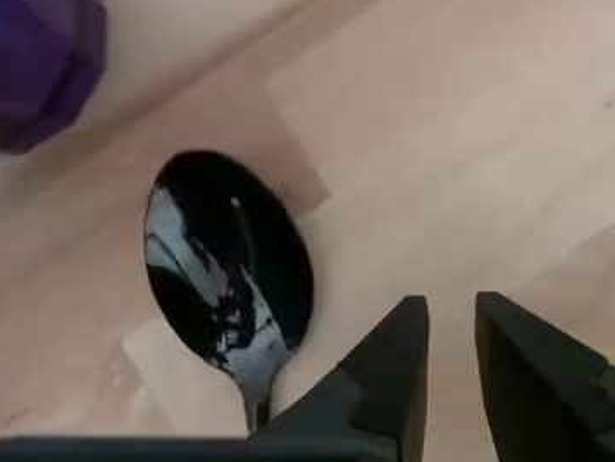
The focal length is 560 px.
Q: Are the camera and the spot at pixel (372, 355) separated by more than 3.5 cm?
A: Yes.
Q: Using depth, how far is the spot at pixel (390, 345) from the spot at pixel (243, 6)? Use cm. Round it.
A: approx 11 cm
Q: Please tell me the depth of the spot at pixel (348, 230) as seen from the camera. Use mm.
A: It's about 144 mm away.
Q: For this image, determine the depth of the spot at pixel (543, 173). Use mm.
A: Around 134 mm.
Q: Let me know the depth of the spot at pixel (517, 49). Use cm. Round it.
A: Roughly 14 cm.
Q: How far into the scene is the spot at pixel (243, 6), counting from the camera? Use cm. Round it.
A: It's roughly 15 cm from the lens.
